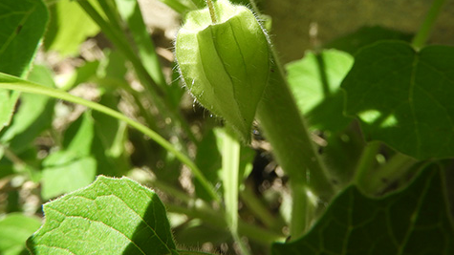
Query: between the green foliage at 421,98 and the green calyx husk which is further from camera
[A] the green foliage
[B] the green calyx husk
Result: [A]
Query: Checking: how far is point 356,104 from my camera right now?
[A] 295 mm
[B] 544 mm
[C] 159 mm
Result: [C]
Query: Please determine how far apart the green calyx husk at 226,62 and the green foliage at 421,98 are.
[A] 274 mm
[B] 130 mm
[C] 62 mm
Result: [C]
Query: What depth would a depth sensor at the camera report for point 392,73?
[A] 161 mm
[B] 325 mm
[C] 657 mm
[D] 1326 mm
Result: [A]
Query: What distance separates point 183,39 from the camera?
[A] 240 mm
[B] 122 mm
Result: [B]
